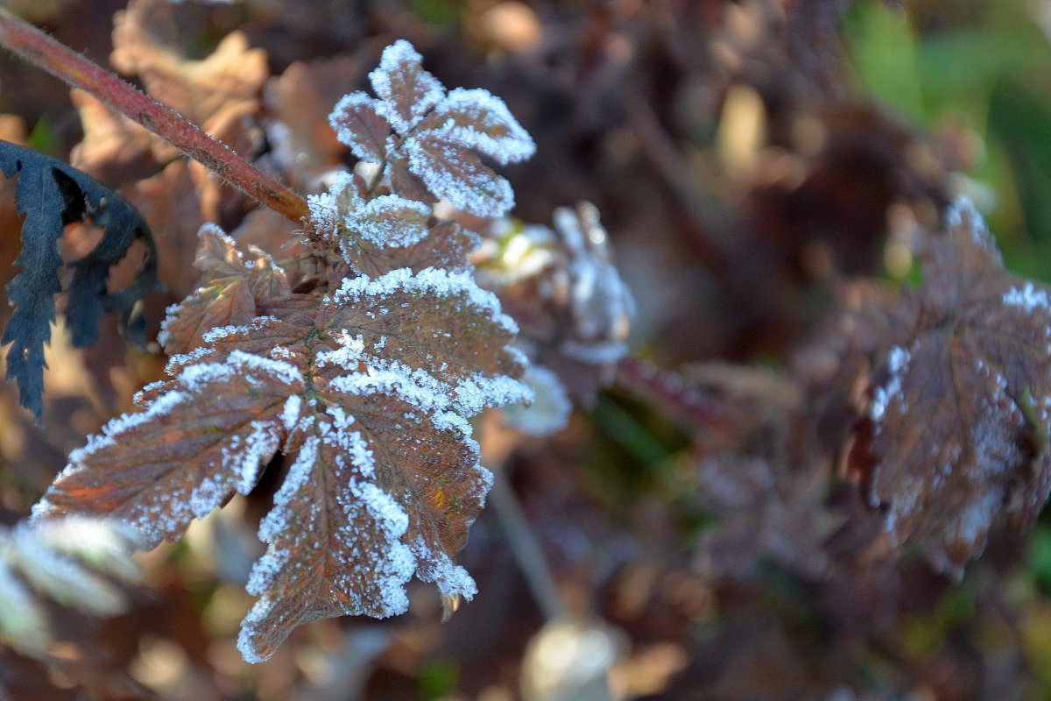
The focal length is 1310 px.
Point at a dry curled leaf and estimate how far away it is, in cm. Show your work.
Location: (432, 136)
Opposite edges: (352, 94), (511, 193)
Span in pixels = sqrt((511 - 352)^2 + (193 - 94)^2) = 187 px
Real span ≈ 2.4 cm
Distance = focal length * real span / span in pixels = 1310 * 2.4 / 187 = 16.8 cm
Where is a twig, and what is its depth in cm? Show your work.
Location: (526, 548)
Opposite edges: (493, 470), (558, 618)
Span in pixels = sqrt((558 - 493)^2 + (618 - 470)^2) = 162 px
Real span ≈ 3.2 cm
Distance = focal length * real span / span in pixels = 1310 * 3.2 / 162 = 25.9 cm
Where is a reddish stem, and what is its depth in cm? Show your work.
Location: (673, 394)
Opposite edges: (618, 364), (731, 428)
Span in pixels = sqrt((731 - 618)^2 + (428 - 364)^2) = 130 px
Real span ≈ 2.4 cm
Distance = focal length * real span / span in pixels = 1310 * 2.4 / 130 = 24.2 cm
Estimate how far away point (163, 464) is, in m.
0.149
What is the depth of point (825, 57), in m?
0.231
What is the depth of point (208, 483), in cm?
14.9
